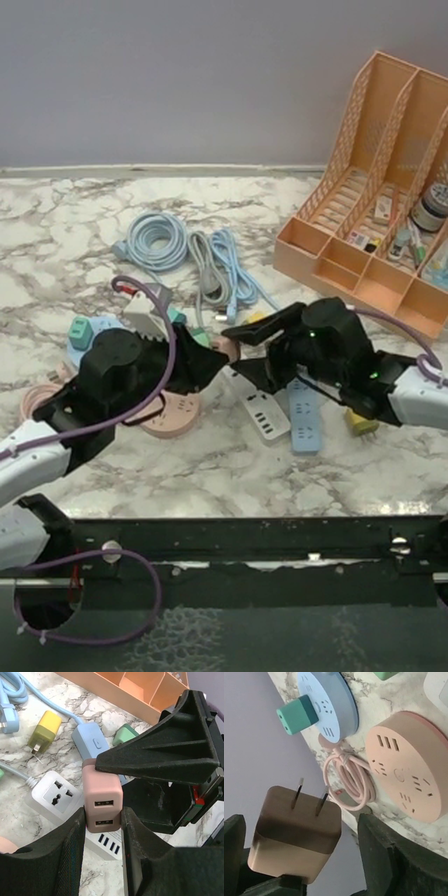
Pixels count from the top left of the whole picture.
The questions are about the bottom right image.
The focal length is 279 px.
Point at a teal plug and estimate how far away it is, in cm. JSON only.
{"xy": [296, 714], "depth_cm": 38.3}
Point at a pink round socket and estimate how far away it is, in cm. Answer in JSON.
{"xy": [415, 765], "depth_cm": 23.6}
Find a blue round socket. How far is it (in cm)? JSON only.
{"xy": [327, 693], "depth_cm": 32.2}
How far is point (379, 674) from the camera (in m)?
0.22
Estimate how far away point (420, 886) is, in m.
0.07
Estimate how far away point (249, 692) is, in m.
0.67
